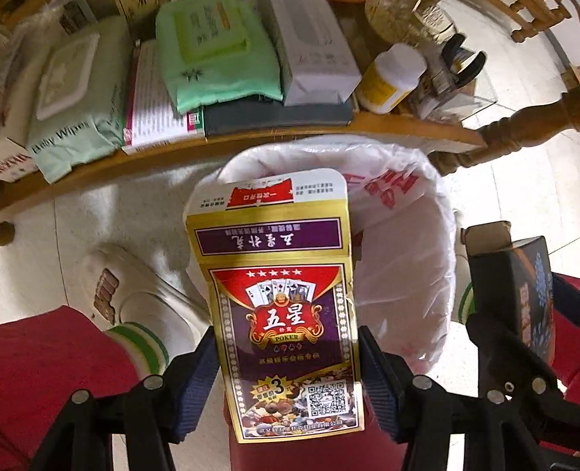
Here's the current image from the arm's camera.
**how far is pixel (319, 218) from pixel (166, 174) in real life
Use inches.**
Best guess: 15.6 in.

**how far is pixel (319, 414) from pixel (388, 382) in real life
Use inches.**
Best guess: 1.6 in.

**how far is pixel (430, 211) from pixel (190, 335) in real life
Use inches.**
Best guess: 14.4 in.

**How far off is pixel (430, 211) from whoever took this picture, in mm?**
242 mm or so.

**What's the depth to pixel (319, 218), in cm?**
Estimated at 8.4 cm.

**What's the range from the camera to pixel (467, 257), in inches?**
The depth is 4.0 in.

